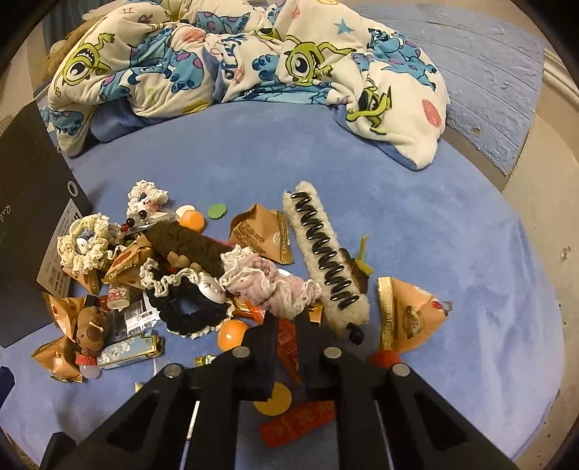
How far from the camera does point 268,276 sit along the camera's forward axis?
0.130 metres

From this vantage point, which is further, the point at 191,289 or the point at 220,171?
the point at 220,171

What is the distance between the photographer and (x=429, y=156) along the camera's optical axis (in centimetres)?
25.0

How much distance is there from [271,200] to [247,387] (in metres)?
0.193

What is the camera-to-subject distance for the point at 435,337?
13.3cm

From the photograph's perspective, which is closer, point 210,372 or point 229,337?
point 210,372

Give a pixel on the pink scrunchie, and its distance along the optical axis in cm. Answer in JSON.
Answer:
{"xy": [267, 286], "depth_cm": 12.3}

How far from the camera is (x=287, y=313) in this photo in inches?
4.69

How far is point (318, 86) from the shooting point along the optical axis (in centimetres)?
43.9

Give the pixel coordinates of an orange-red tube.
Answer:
(287, 340)

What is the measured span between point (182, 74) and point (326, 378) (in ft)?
2.165

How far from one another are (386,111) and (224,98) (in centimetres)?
44.3

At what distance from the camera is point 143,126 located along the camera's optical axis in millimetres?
483

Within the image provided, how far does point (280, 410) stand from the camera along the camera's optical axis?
0.116 meters

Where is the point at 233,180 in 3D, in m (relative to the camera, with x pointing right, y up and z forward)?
(-0.064, 0.085, 0.259)

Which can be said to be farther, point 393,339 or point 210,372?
point 393,339

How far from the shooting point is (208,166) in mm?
286

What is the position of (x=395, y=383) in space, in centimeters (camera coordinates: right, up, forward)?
(3.7, -4.5, 5.7)

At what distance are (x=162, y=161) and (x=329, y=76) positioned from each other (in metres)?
0.407

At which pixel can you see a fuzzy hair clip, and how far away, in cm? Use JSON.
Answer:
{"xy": [325, 260], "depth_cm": 15.6}
